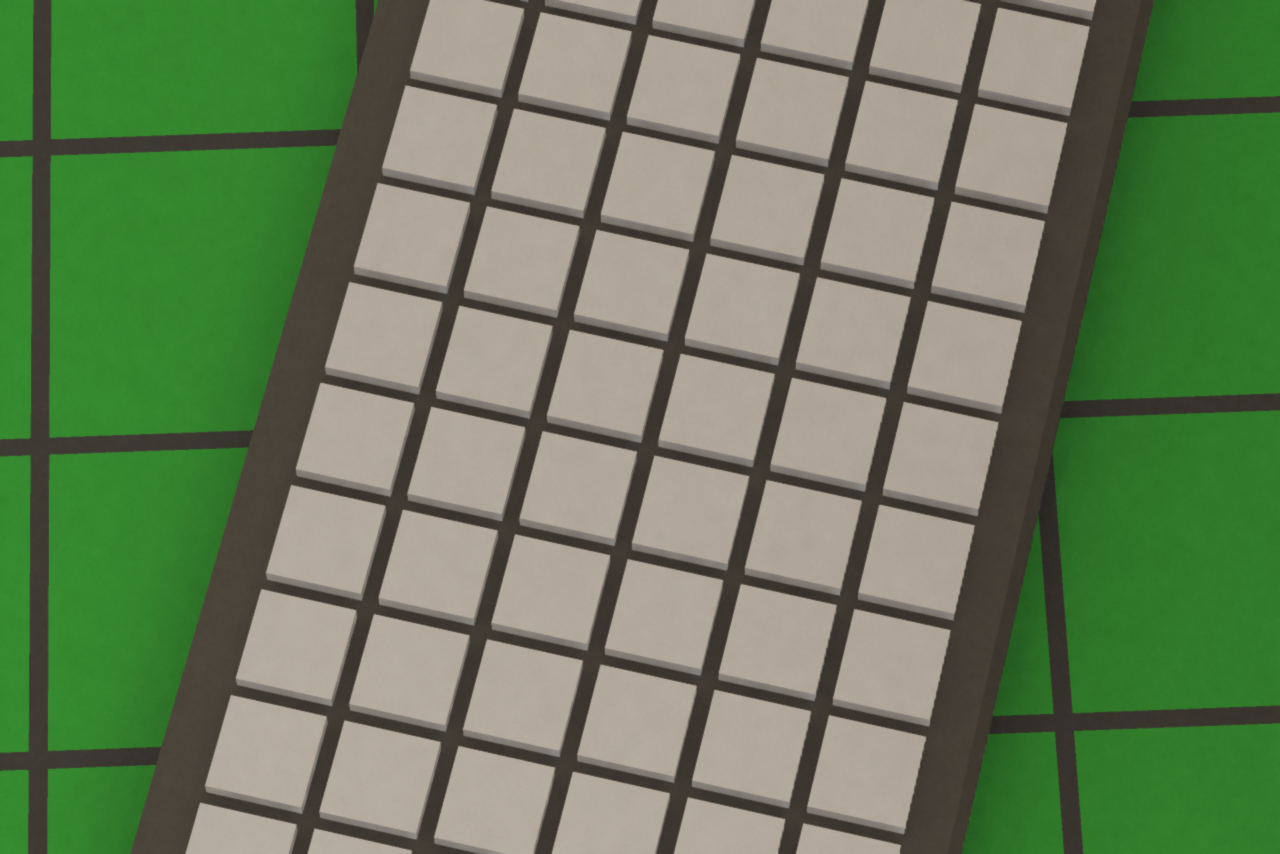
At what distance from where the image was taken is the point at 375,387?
0.903 m

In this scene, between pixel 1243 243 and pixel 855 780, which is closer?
pixel 855 780

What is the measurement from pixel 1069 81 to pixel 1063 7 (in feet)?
0.048

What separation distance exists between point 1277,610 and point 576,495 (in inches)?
4.67

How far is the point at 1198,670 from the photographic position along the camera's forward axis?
0.897 meters

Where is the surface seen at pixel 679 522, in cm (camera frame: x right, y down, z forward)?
(0.6, 1.6, 89.0)

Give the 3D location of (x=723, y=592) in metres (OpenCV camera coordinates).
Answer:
(0.014, 0.027, 0.888)

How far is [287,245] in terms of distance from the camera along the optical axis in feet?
3.047

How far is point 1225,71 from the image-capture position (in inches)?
37.10

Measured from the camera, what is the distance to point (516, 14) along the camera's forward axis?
36.52 inches

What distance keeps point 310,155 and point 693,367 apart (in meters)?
0.083

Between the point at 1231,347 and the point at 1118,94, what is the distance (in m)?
0.047

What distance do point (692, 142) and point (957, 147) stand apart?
0.148ft

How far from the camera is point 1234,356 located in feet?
3.020

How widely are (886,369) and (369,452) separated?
87 mm

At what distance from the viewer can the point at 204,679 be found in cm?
88.2

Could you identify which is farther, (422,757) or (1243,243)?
(1243,243)

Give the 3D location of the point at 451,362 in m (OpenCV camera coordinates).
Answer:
(-0.031, -0.011, 0.901)

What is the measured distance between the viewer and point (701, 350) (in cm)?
90.5

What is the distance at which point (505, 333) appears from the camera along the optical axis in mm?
903
